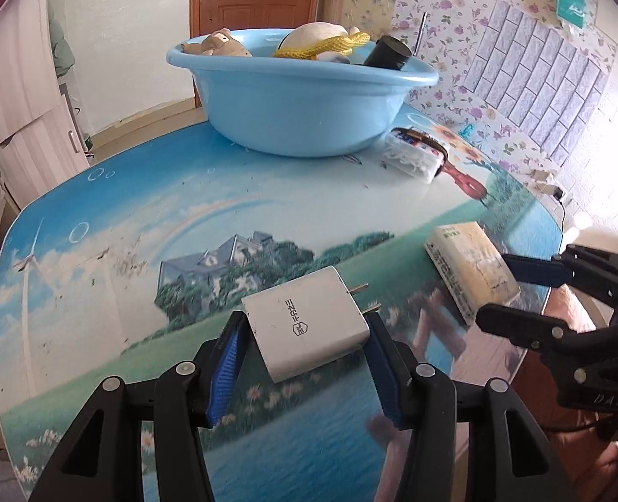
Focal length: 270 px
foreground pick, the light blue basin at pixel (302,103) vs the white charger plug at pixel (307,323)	The white charger plug
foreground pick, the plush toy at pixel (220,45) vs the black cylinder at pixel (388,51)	The black cylinder
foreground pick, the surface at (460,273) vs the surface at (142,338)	The surface at (142,338)
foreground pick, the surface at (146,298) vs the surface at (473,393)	The surface at (473,393)
